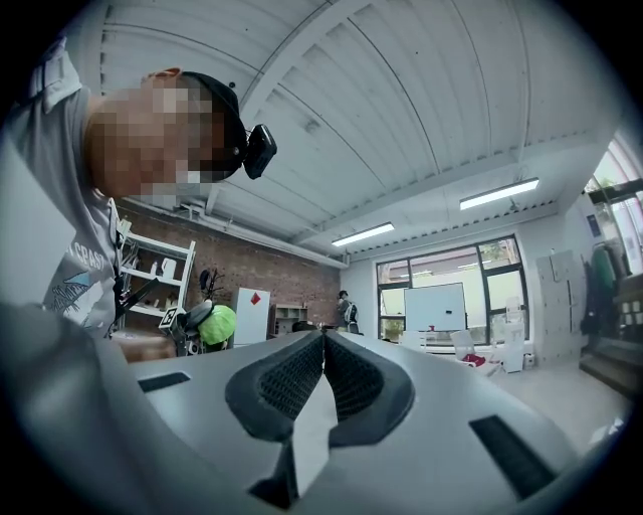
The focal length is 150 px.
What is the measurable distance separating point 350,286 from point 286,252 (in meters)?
2.165

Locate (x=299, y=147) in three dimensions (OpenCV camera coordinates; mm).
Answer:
(-257, -1189, 1414)

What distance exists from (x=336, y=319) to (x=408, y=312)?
2.189m

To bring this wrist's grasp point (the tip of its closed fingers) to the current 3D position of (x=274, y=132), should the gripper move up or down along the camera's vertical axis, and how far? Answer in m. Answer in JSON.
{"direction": "up", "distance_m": 1.316}

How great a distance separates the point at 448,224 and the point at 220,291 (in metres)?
4.618

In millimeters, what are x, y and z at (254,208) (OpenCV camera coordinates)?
(-1236, -877, 2507)

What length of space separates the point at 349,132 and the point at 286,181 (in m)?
1.039

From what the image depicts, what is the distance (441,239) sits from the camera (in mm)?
2870

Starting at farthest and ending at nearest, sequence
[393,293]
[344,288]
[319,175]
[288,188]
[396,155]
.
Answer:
[344,288] > [393,293] > [288,188] > [319,175] > [396,155]

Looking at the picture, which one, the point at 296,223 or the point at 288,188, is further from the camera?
the point at 296,223

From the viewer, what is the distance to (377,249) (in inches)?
157.55

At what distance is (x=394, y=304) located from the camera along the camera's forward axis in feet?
12.208

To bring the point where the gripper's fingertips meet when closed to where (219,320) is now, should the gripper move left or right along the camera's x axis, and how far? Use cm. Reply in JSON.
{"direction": "left", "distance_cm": 21.9}

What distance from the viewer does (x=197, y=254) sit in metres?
2.177

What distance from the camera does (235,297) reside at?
7.153ft

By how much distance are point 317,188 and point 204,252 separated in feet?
7.297

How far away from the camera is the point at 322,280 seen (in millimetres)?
4258

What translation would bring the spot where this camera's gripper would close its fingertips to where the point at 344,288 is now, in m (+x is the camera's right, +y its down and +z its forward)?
(0.642, 0.898, 4.530)

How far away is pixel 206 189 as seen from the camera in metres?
1.891

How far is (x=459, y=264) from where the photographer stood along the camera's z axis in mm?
2799

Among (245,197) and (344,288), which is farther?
(344,288)

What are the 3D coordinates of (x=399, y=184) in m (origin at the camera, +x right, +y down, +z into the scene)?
(1.026, -0.992, 1.817)

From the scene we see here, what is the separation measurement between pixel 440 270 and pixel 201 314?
13.708 feet

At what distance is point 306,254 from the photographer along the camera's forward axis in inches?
139.21

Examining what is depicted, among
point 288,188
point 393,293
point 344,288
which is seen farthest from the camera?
point 344,288

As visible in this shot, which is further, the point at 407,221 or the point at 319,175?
the point at 407,221

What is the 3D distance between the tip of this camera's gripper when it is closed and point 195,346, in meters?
0.340
